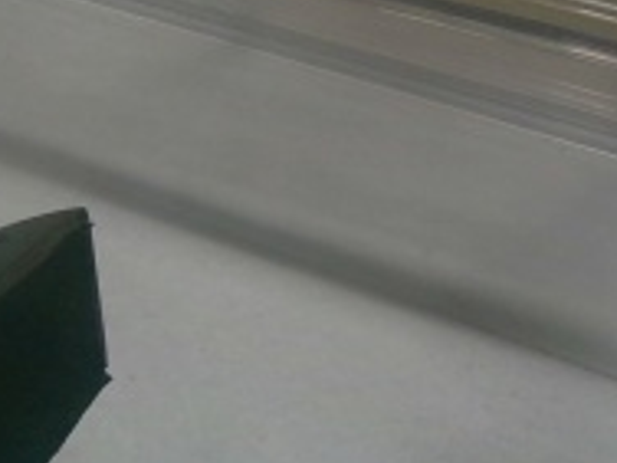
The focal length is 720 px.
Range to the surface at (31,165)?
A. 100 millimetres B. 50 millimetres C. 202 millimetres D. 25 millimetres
C.
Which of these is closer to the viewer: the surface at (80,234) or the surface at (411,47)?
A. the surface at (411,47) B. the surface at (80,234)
B.
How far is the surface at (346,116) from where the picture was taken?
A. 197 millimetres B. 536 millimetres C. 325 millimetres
A.
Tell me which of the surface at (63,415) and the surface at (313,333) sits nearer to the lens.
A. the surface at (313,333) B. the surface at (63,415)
B.
